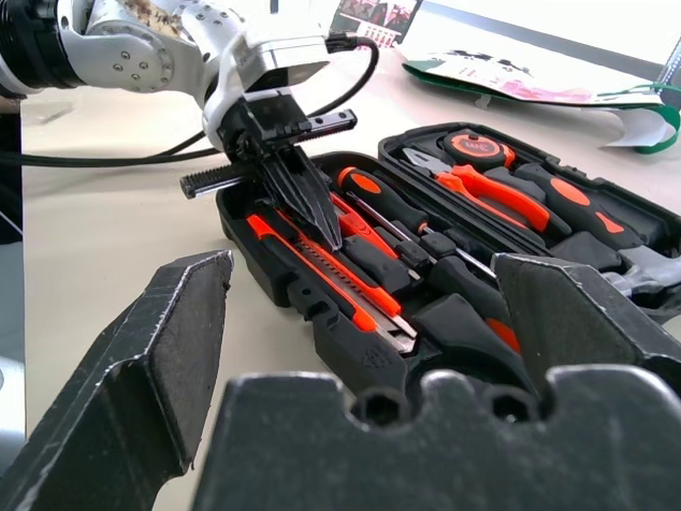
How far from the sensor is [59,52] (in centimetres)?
26.9

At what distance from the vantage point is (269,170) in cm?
25.6

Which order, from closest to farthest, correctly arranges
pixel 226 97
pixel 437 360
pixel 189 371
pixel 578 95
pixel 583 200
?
pixel 189 371, pixel 437 360, pixel 226 97, pixel 583 200, pixel 578 95

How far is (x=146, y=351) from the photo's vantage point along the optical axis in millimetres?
59

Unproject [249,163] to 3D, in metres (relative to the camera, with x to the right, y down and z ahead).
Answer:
(-0.057, -0.058, 0.268)

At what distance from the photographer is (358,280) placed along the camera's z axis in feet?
0.772

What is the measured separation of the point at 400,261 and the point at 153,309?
0.200 metres

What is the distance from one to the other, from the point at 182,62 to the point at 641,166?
468 millimetres

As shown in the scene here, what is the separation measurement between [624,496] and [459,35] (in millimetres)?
1103

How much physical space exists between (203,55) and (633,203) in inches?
13.25

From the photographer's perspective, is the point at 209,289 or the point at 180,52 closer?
the point at 209,289

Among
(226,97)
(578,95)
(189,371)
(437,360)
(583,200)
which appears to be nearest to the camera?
(189,371)

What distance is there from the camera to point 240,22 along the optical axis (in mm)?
275

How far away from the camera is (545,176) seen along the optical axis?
348mm

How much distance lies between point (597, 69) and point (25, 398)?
0.973 meters

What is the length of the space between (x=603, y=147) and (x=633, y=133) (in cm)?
3.7

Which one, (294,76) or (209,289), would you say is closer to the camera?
(209,289)

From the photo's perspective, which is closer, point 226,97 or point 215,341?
point 215,341

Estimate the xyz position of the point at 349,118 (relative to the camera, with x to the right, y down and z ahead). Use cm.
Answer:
(0.6, -8.7, 27.0)

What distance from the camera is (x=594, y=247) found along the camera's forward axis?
0.281m

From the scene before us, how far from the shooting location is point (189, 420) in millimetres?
70

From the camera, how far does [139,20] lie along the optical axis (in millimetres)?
266

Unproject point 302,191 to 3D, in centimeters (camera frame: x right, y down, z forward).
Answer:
(-2.3, -3.9, 25.6)
